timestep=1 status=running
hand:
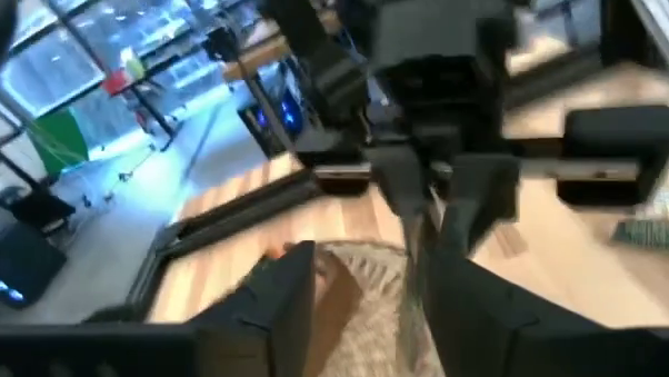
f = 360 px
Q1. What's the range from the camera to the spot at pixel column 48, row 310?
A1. Its depth is about 246.8 cm.

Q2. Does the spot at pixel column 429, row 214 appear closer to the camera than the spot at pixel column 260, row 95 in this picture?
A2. Yes.

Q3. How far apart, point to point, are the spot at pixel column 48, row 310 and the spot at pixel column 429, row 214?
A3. ~317.6 cm

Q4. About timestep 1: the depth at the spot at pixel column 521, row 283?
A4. I'd say 30.2 cm.

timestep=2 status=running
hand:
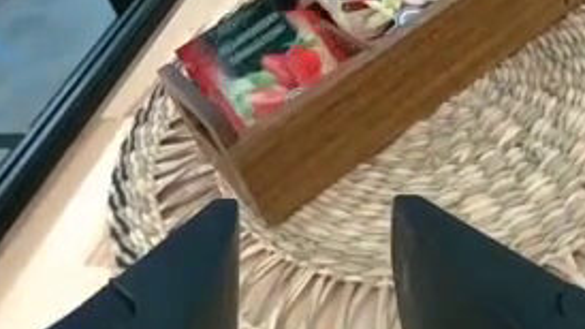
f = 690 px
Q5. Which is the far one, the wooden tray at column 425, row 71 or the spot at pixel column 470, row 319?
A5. That would be the wooden tray at column 425, row 71.

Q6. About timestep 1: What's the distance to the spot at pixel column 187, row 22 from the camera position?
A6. Estimated at 376.9 cm.

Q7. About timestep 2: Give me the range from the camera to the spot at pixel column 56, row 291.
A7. About 35.5 cm from the camera.

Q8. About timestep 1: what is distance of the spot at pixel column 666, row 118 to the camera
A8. About 14.2 cm from the camera.

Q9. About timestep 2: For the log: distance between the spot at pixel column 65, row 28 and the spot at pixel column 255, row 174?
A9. My estimate is 251.4 cm.

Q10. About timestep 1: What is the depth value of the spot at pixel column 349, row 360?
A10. 31.5 cm, roughly.

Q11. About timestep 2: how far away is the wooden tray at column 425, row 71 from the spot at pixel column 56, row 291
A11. Straight line: 21.7 cm.

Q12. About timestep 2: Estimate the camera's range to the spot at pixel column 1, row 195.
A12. About 40.7 cm.

